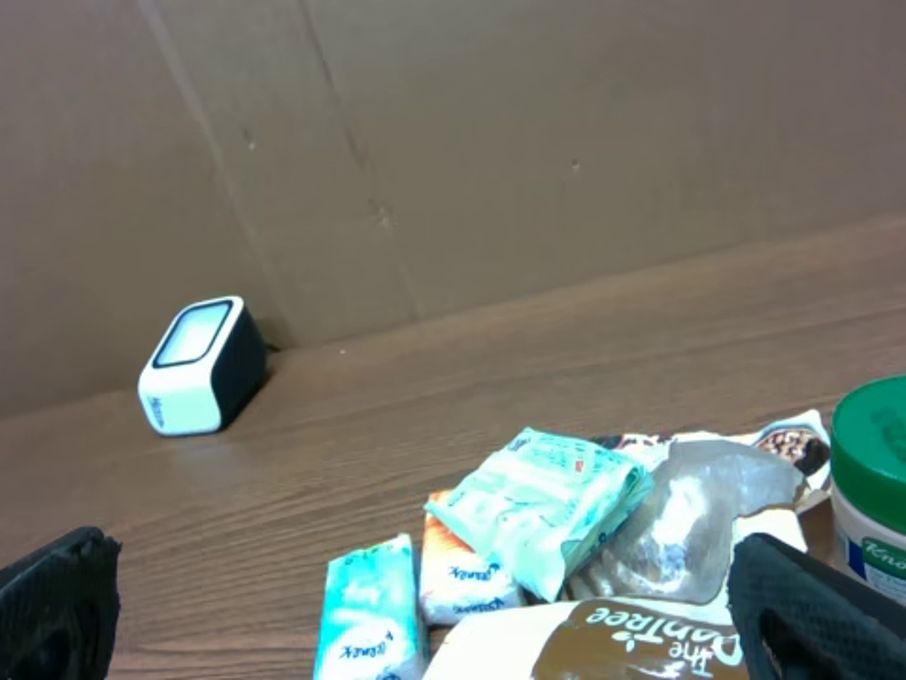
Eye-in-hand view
[request] Quick one: is the white barcode scanner under 10 centimeters wide? True or false?
[reply] False
[request] Distance of the brown-labelled packet seen at (x=618, y=641) from the lens?
[reply] 19.8 centimeters
[request] What's the z-distance of the white barcode scanner from the camera?
[reply] 55.4 centimeters
